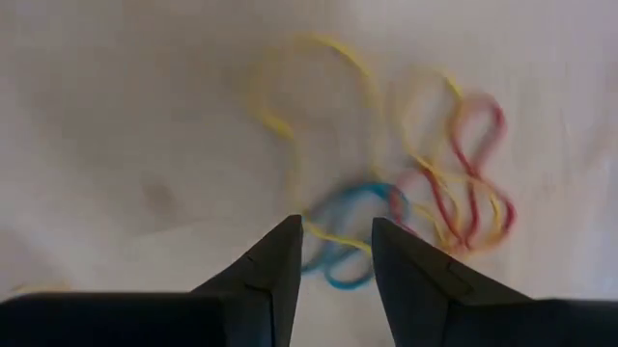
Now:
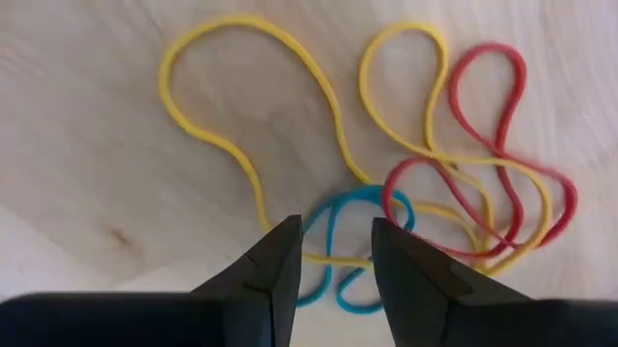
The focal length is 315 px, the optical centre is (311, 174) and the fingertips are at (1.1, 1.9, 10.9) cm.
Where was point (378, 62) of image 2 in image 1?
[414, 92]
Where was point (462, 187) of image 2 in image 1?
[442, 196]
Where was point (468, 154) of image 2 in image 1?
[453, 172]
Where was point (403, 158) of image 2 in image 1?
[409, 167]
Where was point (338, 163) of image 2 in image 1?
[364, 161]
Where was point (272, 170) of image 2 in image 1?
[314, 157]
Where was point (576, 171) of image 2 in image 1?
[519, 196]
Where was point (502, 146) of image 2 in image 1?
[477, 170]
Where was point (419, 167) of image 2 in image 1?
[418, 175]
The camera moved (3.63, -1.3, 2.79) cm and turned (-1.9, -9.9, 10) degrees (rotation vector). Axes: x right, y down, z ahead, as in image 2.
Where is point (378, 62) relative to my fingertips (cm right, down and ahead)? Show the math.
Match in image 1: (414, 92)
Lens distortion: small
Without the rotation = (414, 92) rotated by (1.9, 9.9, -10) degrees = (461, 51)
Parallax in x = 461 − 378 = 83 px
Pixels from centre = 461 − 311 = 150 px
Depth = (focal length × move right − pixels from centre × move ahead) ÷ parallax = (315 × 3.63 − 150 × 2.79) ÷ 83 = (1143.45 − 418.5) ÷ 83 = 724.95 ÷ 83 = 8.7 cm
Right of the camera = (x − centre x) × depth ÷ focal length = (378 − 311) × 8.7 ÷ 315 = 1.9 cm
Down from the camera = (y − centre y) × depth ÷ focal length = (62 − 174) × 8.7 ÷ 315 = -3.1 cm
Offset = (right, down, depth) − fingertips = (1.9, -3.1, 8.7) − (1.1, 1.9, 10.9) = (0.8, -5.0, -2.2) cm
Would the fingertips close on that exact spot? no
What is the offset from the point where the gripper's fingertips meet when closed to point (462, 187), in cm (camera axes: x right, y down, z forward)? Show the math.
Match in image 1: (442, 196)
Lens distortion: small
Without the rotation = (442, 196) rotated by (1.9, 9.9, -10) degrees = (512, 157)
Parallax in x = 512 − 462 = 50 px
Pixels from centre = 512 − 311 = 201 px
Depth = (focal length × move right − pixels from centre × move ahead) ÷ parallax = (315 × 3.63 − 201 × 2.79) ÷ 50 = (1143.45 − 560.79) ÷ 50 = 582.66 ÷ 50 = 11.7 cm
Right of the camera = (x − centre x) × depth ÷ focal length = (462 − 311) × 11.7 ÷ 315 = 5.6 cm
Down from the camera = (y − centre y) × depth ÷ focal length = (187 − 174) × 11.7 ÷ 315 = 0.5 cm
Offset = (right, down, depth) − fingertips = (5.6, 0.5, 11.7) − (1.1, 1.9, 10.9) = (4.5, -1.4, 0.8) cm
Would the fingertips close on that exact spot? maybe
